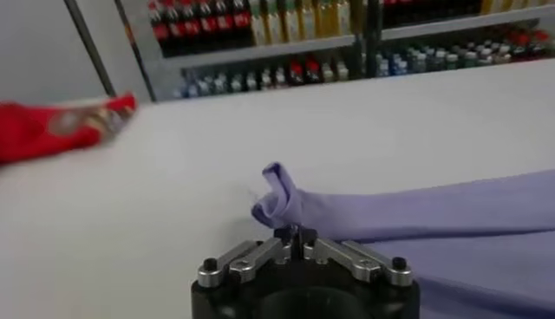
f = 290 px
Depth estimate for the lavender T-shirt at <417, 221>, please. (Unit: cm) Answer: 25.5
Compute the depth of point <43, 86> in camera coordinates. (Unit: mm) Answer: 1979
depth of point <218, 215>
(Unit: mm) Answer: 285
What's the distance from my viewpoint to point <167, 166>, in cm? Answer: 37.7
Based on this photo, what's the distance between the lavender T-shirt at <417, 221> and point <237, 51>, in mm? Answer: 1168
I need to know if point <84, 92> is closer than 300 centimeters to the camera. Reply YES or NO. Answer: YES
